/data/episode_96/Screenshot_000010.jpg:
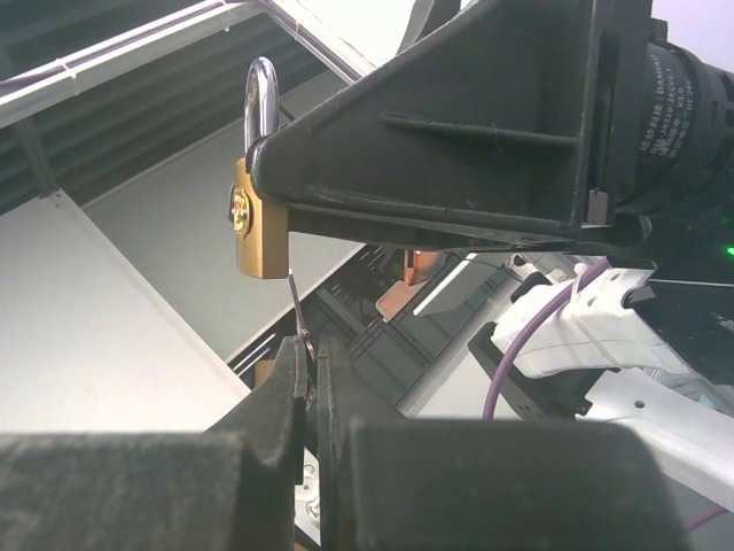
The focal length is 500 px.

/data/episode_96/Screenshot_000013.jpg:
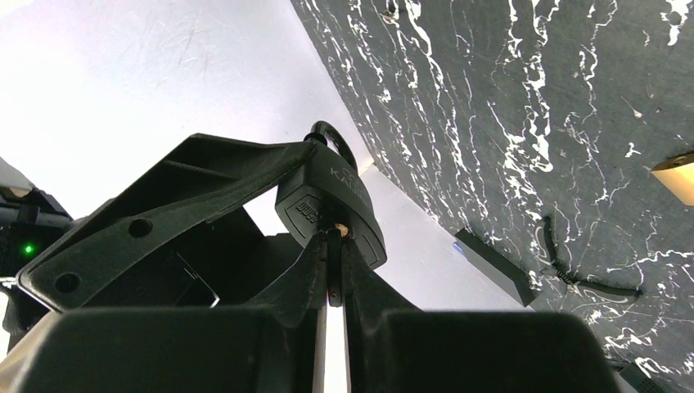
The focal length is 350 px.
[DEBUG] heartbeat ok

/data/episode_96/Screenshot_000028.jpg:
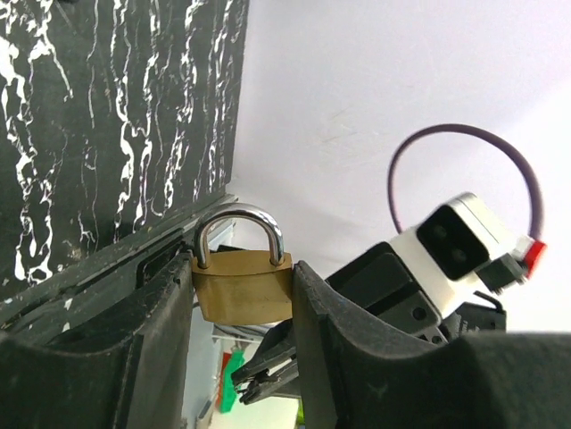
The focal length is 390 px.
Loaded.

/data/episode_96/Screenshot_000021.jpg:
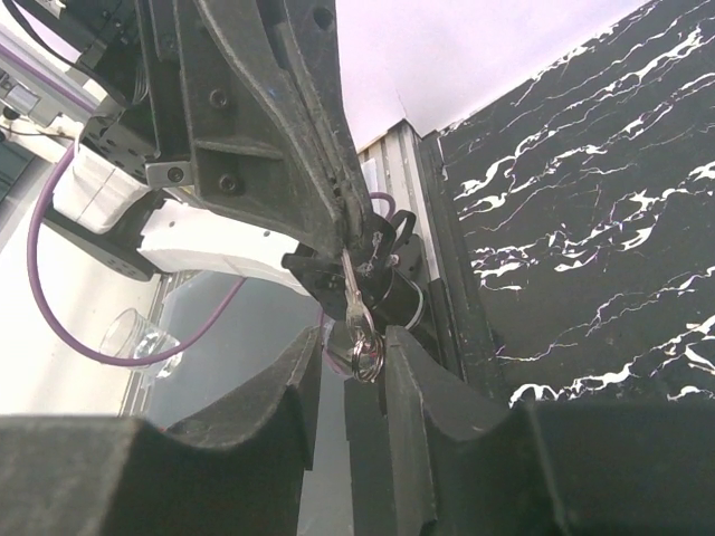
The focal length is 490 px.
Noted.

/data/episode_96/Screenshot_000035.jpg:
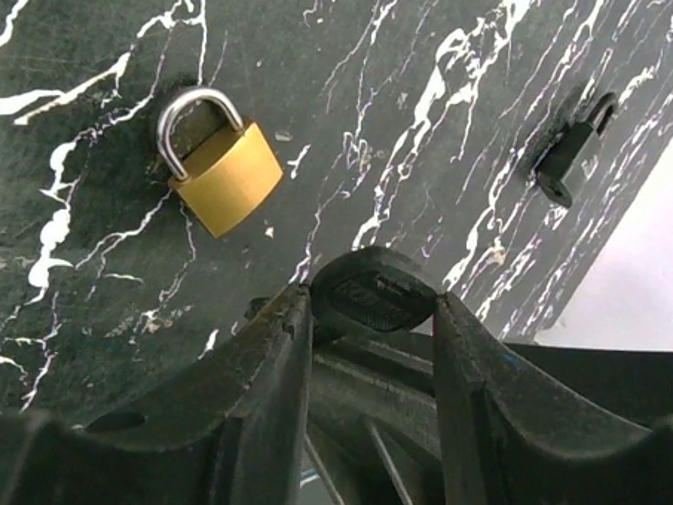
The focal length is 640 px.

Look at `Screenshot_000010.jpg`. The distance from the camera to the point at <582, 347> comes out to 34.5cm.
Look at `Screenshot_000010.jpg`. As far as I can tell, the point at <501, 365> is 40.9cm from the camera.
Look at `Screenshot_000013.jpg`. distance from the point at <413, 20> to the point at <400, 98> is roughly 17.3cm
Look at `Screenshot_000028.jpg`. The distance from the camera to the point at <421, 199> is 75.0cm.
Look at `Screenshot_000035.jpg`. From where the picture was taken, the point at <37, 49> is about 17.2cm away.
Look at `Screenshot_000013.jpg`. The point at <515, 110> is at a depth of 32.0cm.
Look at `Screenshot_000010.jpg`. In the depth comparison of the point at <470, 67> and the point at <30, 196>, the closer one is the point at <470, 67>.
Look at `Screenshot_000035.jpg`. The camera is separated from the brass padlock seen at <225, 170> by 22.6cm.
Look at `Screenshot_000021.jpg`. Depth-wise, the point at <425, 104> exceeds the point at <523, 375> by 28.7cm.
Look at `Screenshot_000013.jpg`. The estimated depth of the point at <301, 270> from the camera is 10.1cm.
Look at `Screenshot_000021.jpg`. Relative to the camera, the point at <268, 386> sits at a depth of 9.4cm.
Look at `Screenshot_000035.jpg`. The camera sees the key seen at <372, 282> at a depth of 14.1cm.
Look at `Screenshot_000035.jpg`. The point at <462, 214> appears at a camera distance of 41.7cm.
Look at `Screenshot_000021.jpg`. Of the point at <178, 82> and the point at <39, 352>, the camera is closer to the point at <178, 82>.
